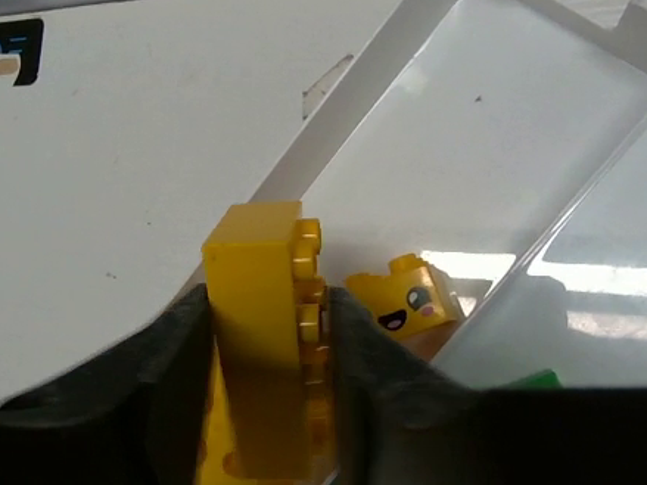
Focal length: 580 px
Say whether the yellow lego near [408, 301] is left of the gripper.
No
